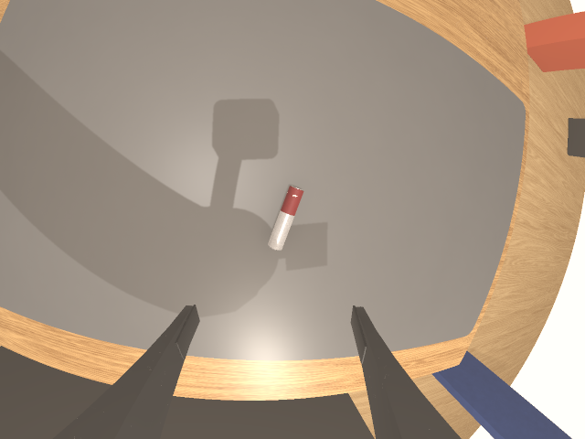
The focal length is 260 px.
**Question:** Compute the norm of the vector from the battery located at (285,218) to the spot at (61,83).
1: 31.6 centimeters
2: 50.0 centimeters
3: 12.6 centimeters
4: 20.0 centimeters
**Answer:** 4

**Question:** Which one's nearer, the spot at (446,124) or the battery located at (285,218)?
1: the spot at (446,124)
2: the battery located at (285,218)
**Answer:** 2

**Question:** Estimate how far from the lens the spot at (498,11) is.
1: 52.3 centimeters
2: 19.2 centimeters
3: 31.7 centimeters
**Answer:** 2

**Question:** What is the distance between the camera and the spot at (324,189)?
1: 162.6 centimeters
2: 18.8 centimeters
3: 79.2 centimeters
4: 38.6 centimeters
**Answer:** 2

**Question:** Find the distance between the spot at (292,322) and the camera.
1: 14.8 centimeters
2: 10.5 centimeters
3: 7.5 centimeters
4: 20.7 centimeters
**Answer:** 4

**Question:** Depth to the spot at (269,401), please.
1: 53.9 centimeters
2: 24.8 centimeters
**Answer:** 1

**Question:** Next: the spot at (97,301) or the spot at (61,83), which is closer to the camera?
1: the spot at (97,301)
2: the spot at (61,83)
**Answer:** 2

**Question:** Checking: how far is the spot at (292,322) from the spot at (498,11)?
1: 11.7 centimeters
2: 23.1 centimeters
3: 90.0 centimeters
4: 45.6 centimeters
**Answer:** 4

